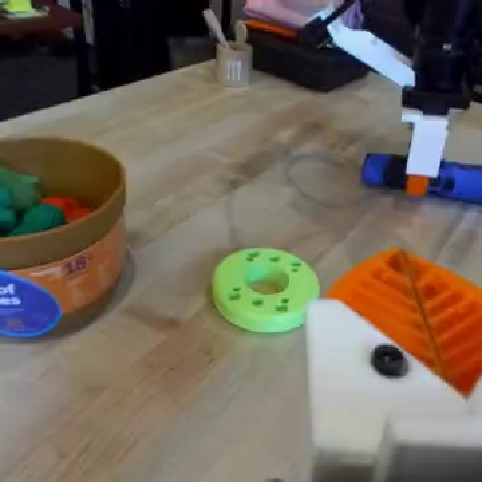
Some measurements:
Check which of the bucket near column 32, row 281 and the screwdriver near column 469, row 182 is farther from the camera.
That would be the screwdriver.
Estimate the lime-green disc near column 264, row 280's real width, not how big it looks in the image. I need it in mm.
My estimate is 87 mm.
